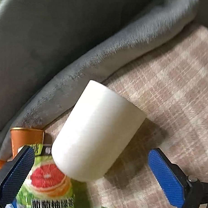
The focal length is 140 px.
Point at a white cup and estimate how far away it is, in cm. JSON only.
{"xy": [95, 133], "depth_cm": 12.2}
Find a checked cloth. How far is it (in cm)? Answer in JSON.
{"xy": [191, 110], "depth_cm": 12.7}
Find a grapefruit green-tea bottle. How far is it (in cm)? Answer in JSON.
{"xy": [48, 190], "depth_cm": 13.7}
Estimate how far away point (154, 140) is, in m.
0.146
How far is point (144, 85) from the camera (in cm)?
17.7
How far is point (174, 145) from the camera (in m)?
0.129
